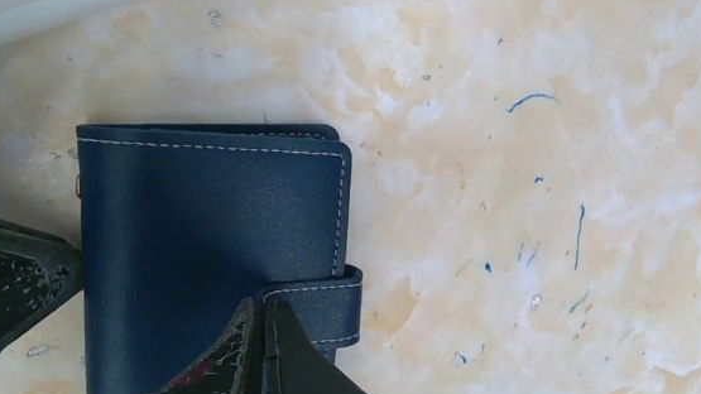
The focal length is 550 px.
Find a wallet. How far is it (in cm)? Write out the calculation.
Position in the image: (216, 198)
Opposite edges: (85, 268), (345, 258)
Size in the image = sqrt((345 - 85)**2 + (268 - 258)**2) = 260 px
True size ~ 7.3 cm
Depth = focal length * true size / size in the image = 550 * 7.3 / 260 = 15.4 cm
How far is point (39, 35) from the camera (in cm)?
14.3
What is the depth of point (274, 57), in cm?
16.0
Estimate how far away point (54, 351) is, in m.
0.16
